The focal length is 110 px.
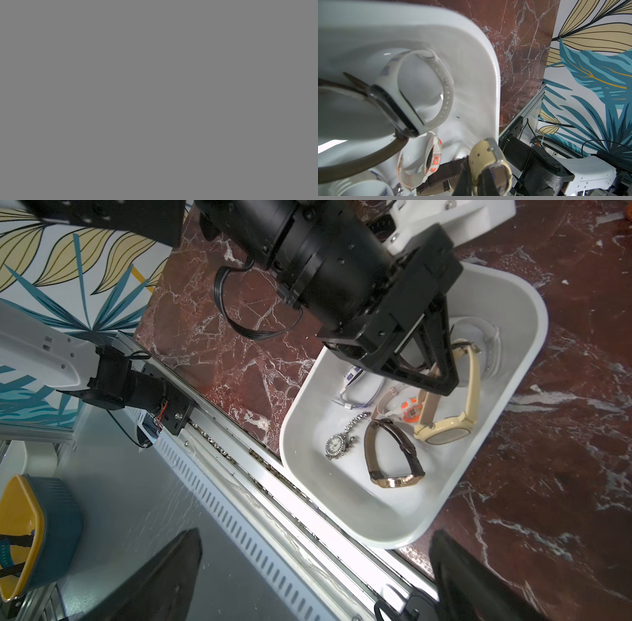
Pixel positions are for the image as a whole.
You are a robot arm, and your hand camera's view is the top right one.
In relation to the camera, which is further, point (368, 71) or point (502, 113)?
point (502, 113)

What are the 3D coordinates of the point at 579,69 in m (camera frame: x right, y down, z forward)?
(0.359, -0.088, 0.373)

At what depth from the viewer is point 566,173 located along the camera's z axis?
221 mm

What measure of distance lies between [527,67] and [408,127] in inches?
11.50

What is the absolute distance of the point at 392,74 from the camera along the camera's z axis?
68 millimetres

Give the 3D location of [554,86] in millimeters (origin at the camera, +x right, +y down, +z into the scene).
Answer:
(332, -45, 458)

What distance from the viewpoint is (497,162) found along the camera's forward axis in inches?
2.96

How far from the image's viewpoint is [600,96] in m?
0.363

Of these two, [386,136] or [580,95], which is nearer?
[386,136]

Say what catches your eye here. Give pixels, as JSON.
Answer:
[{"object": "white band", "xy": [427, 81]}]

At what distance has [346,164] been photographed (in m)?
0.070

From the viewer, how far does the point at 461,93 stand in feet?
0.429

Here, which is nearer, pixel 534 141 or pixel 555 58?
pixel 555 58

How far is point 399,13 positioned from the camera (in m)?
0.036

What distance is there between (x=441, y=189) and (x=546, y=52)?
423 mm

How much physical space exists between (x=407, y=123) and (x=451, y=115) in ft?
0.236

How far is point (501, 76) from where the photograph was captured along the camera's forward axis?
0.214 metres

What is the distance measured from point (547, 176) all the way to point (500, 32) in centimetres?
26.2
